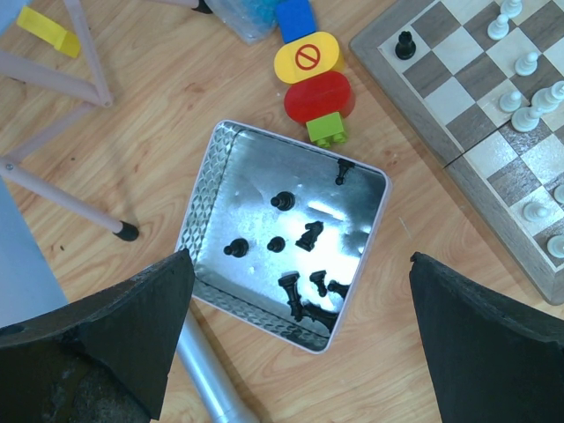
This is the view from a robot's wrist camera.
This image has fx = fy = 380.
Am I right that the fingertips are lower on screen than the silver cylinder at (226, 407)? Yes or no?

No.

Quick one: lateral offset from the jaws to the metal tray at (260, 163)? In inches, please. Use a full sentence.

Compared with the fingertips, the metal tray at (260, 163) sits off to the side by 1.8 inches left.

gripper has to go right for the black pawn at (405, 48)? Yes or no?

yes

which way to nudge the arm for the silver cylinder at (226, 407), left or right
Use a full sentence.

The lateral correction needed for the silver cylinder at (226, 407) is to the left.

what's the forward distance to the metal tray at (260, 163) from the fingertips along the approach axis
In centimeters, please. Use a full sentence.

Depth-wise, along the approach, the metal tray at (260, 163) lies in front of the fingers by 20.9 centimeters.

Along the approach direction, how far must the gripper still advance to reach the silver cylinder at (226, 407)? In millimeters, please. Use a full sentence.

Projected onto the approach axis, the distance from the fingertips to the silver cylinder at (226, 407) comes to 7 millimeters.

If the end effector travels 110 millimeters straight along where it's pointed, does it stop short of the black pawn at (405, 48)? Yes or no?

yes

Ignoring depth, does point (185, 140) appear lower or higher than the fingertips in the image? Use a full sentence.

In the image, point (185, 140) appears higher than the fingertips.

